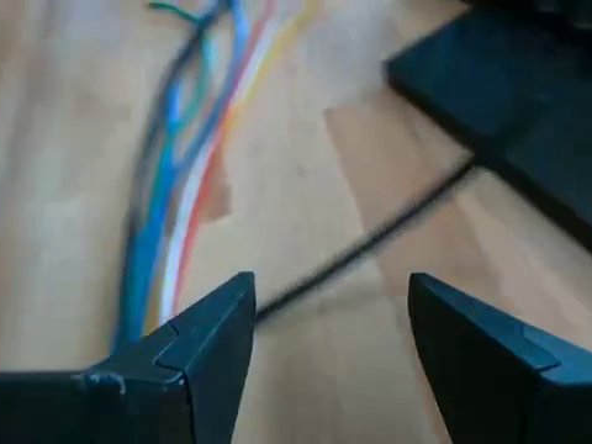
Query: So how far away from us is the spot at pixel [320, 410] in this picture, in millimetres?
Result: 106 millimetres, roughly.
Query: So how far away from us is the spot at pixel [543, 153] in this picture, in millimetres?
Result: 115 millimetres, roughly.
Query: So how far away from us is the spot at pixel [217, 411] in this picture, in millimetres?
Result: 71 millimetres, roughly.
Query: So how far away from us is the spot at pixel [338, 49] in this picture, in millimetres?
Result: 175 millimetres, roughly.
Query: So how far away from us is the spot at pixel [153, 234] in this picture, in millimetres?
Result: 155 millimetres, roughly.
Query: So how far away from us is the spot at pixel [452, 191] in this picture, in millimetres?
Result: 125 millimetres, roughly.
